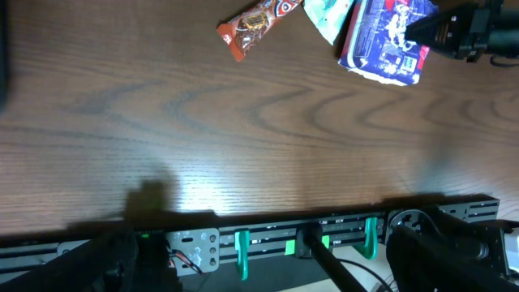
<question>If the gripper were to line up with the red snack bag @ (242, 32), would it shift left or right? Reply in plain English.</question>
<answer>To reach the red snack bag @ (242, 32), the hand has to go left.</answer>
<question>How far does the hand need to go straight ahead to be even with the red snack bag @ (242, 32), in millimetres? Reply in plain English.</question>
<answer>The forward offset of the red snack bag @ (242, 32) from the gripper's fingertips along the approach axis is 310 millimetres.</answer>
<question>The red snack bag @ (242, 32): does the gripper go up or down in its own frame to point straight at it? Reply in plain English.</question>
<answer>In the gripper's own frame, the vertical direction toward the red snack bag @ (242, 32) is up.</answer>
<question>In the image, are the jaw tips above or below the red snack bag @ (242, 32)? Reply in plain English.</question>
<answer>In the image, the jaw tips are below the red snack bag @ (242, 32).</answer>
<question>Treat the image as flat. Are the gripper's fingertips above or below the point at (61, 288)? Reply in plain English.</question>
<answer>The gripper's fingertips appear above the point at (61, 288) in the image.</answer>
